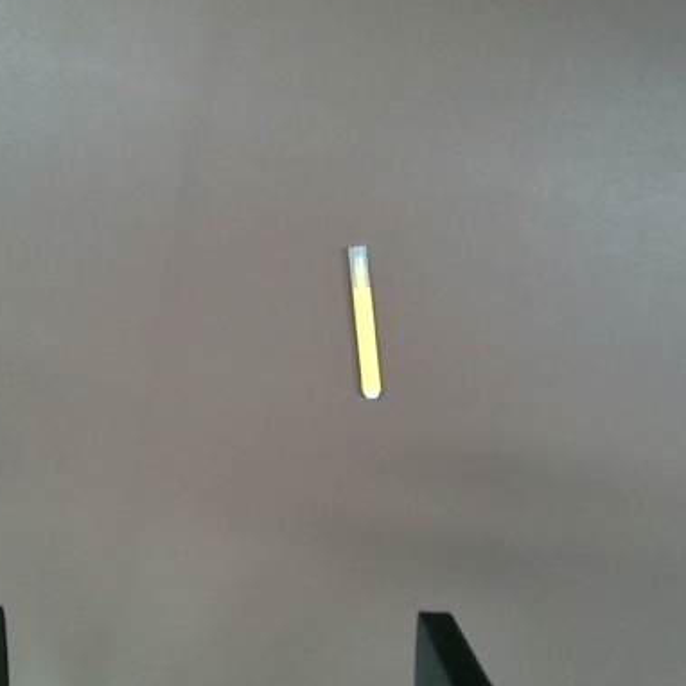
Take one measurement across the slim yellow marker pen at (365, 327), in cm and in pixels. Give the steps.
Real size ≈ 13.3 cm
Edges: (357, 246), (372, 398)
Size in the image = √((372 − 357)² + (398 − 246)²) = 153 px
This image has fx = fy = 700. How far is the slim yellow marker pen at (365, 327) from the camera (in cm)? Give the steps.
Depth = focal length × real size ÷ size in the image = 700 × 13.3 ÷ 153 = 60.8 cm
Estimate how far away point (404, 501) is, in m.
0.641
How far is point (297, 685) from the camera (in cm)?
68.2
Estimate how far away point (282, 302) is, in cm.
60.3
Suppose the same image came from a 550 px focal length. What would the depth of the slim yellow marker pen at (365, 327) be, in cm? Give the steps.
Depth = focal length × real size ÷ size in the image = 550 × 13.3 ÷ 153 = 47.8 cm
